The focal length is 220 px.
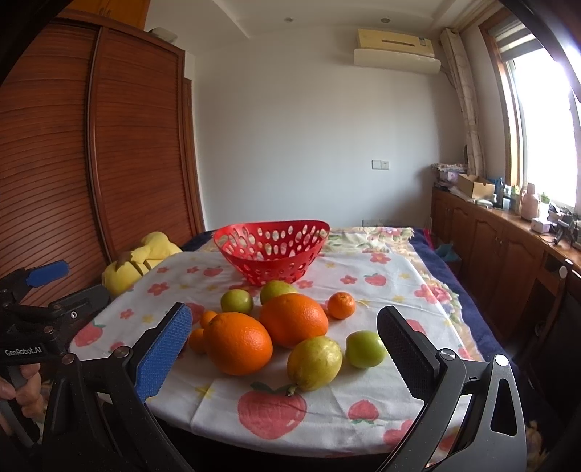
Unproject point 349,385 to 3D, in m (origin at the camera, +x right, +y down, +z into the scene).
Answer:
(0.079, 0.174, 0.220)

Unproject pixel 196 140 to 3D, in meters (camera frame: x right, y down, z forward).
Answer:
(-0.994, -1.126, 2.199)

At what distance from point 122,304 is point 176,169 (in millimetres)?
1064

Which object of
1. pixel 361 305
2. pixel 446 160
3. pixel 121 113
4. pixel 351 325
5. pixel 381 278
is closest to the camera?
pixel 351 325

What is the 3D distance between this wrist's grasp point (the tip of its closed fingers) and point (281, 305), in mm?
151

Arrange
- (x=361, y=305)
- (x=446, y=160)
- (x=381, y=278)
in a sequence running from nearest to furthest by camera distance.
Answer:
(x=361, y=305)
(x=381, y=278)
(x=446, y=160)

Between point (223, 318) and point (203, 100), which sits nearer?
point (223, 318)

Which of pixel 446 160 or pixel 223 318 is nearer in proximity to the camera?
pixel 223 318

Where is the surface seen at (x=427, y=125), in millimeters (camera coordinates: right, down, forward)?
(1409, -1132, 1655)

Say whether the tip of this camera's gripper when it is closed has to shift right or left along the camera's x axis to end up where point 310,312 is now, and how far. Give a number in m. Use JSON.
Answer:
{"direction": "right", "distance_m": 0.031}

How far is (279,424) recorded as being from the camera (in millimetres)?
178

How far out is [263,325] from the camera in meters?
0.28

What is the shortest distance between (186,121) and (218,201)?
1.25 meters

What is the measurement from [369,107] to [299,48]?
3.099 feet

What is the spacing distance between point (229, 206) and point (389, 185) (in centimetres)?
171.0

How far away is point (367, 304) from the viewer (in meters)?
0.37

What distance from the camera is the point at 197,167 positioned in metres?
2.32

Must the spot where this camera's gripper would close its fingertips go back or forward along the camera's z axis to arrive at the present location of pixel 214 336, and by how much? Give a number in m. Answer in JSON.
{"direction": "forward", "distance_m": 0.094}

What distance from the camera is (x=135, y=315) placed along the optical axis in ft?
1.15

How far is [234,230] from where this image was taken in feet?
1.72

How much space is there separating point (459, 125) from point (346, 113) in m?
1.24

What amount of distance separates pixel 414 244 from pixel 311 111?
5.009ft

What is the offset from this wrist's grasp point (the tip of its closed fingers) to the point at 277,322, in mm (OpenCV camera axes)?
(-9, 66, 135)

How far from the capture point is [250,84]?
1.86 meters

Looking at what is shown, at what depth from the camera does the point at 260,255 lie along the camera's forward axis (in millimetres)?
557

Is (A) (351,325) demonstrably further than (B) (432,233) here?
No

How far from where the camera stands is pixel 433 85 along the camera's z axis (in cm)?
145.4
